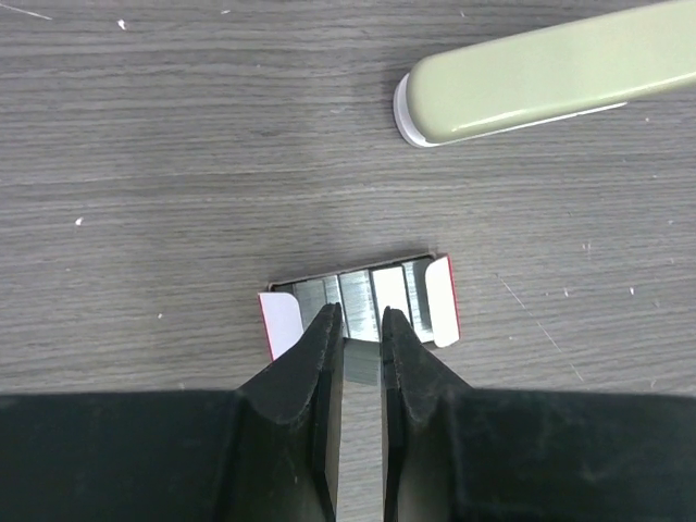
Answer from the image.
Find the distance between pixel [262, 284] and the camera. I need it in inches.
7.5 in, roughly.
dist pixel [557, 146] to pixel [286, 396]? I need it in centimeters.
Around 17.3 cm.
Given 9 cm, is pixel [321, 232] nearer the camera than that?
no
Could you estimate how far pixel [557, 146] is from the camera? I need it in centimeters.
About 20.0 cm from the camera.
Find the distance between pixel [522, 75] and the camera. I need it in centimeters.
Roughly 14.9 cm from the viewpoint.
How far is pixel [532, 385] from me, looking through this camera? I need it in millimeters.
Around 213 mm.
